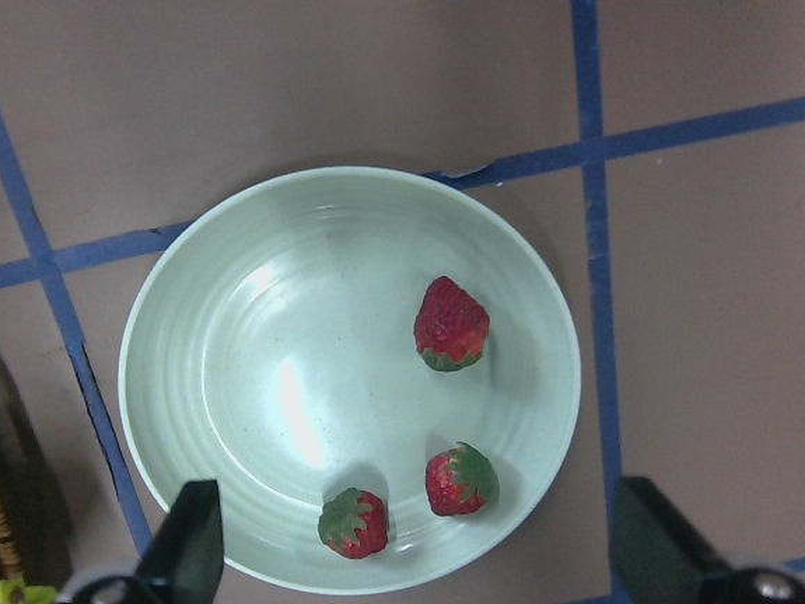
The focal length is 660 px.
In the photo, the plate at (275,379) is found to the left of the gripper.
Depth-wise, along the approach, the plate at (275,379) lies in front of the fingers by 135 mm.
